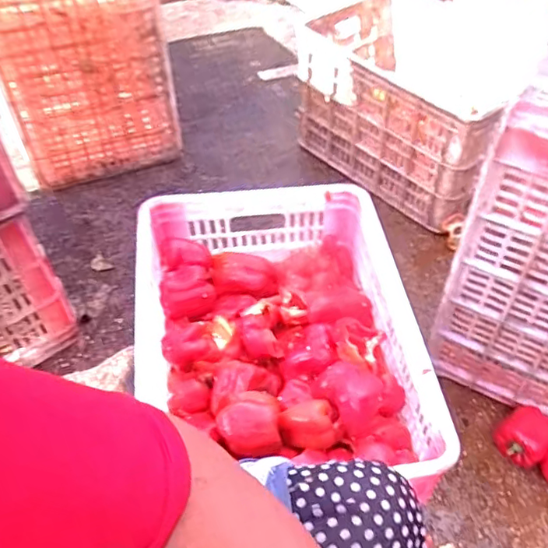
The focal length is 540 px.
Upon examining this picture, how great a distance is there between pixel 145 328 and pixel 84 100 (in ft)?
2.485

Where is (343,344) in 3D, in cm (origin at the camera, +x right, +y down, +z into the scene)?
(10.0, 10.3, 74.7)

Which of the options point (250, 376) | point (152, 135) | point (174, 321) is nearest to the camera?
point (250, 376)

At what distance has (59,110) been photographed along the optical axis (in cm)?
134.1

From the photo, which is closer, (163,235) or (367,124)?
(163,235)

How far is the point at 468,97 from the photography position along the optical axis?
59.02 inches

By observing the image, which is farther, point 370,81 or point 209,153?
point 209,153

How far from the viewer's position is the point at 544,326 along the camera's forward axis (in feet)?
2.546

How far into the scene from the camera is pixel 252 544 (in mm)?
252

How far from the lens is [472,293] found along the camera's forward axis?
82.5 cm

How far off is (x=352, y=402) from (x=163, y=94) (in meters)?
0.997

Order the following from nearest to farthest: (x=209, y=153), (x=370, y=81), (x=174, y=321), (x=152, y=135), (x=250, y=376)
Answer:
1. (x=250, y=376)
2. (x=174, y=321)
3. (x=370, y=81)
4. (x=152, y=135)
5. (x=209, y=153)

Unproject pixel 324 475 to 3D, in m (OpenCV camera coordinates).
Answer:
(0.036, 0.146, 0.367)

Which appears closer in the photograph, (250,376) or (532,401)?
(250,376)

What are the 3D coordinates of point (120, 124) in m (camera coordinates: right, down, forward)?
(-0.352, -0.331, 1.417)

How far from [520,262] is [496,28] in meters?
1.072

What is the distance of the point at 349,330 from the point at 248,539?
522mm

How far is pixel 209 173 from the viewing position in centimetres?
146.3

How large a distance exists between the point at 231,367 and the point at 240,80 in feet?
4.202

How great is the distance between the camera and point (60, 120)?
53.43 inches

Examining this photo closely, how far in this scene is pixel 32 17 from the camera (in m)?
1.203

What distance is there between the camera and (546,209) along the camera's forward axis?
68.6cm

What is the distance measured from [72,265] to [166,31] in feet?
3.979
